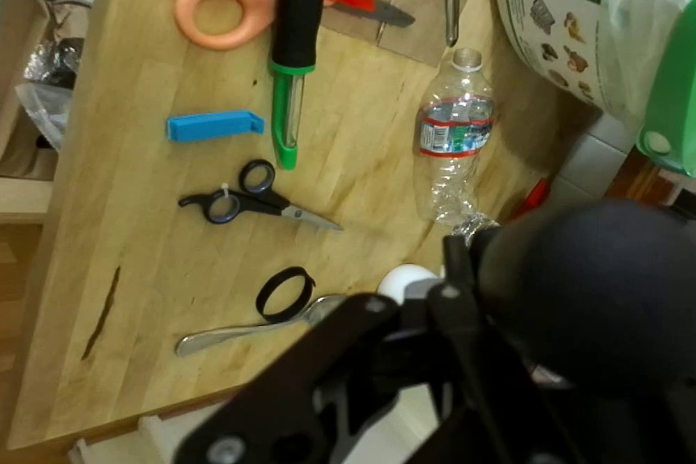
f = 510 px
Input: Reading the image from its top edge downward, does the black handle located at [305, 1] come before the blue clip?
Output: Yes.
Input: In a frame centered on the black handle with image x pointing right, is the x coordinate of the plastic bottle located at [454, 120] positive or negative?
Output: Positive.
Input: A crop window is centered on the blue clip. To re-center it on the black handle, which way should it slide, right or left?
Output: Right.
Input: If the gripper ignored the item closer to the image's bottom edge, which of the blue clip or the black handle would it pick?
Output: The black handle.
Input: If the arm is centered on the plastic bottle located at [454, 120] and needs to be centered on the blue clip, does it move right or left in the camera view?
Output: Left.
